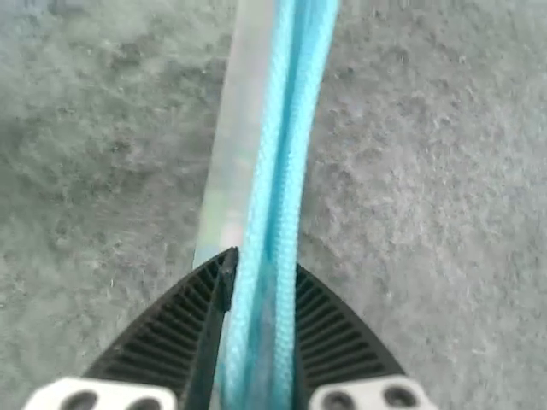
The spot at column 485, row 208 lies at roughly 10.2 inches from the camera.
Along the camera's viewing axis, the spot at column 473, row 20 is 11.0 inches out.
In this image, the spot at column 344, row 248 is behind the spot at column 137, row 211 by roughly 1.4 inches.
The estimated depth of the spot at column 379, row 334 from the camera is 8.7 inches.
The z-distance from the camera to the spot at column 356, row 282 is 8.6 inches.
